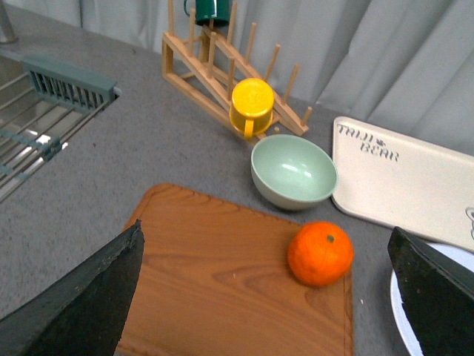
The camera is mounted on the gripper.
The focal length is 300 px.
Tell me how far it is between the orange at x=320, y=250 and the cup rack at x=212, y=42. In cm, please. Tell me briefly. -> Somewhere around 42.3 centimeters.
open gripper how much for the orange (cm)? Tell me briefly. -> Somewhere near 7.8 centimeters.
